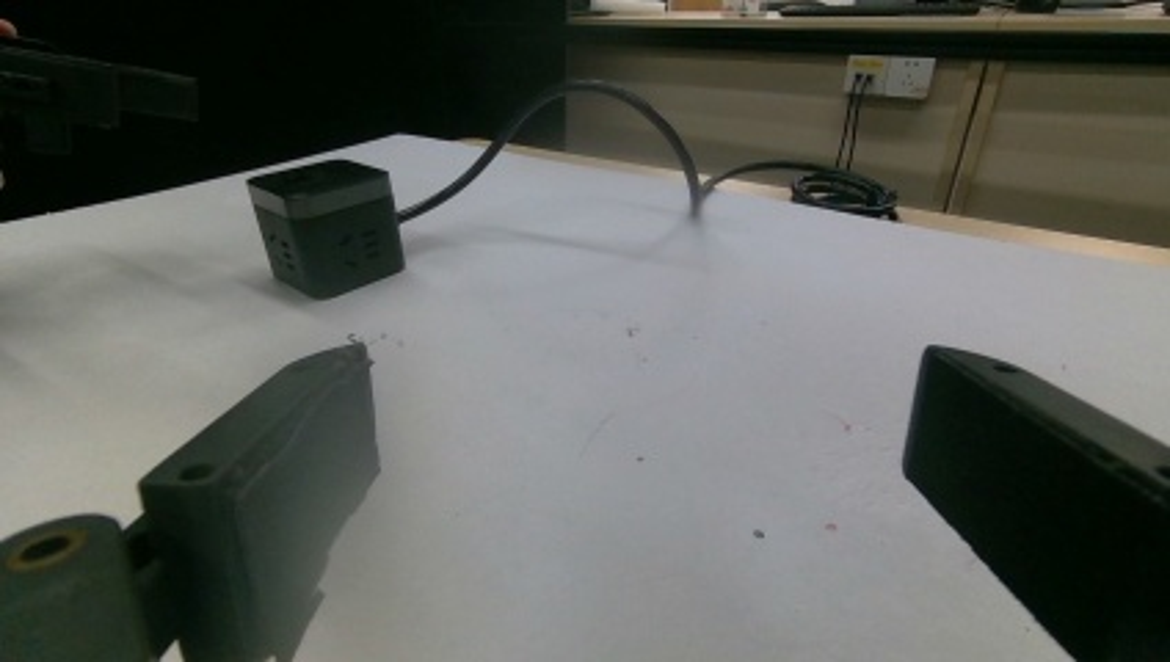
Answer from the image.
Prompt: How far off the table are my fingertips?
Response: The fingertips are 3.1 inches off the table.

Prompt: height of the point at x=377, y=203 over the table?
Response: The point at x=377, y=203 is 1.7 inches above the table.

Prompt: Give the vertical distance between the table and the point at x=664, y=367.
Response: Measured up from the table, the point at x=664, y=367 is at 0.0 inches.

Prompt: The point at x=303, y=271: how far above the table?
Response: Relative to the table, the height of the point at x=303, y=271 is 0.7 inches.

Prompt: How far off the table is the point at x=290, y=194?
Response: Relative to the table, the height of the point at x=290, y=194 is 2.2 inches.

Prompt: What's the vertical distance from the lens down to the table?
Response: The camera is 5.6 inches above the table.

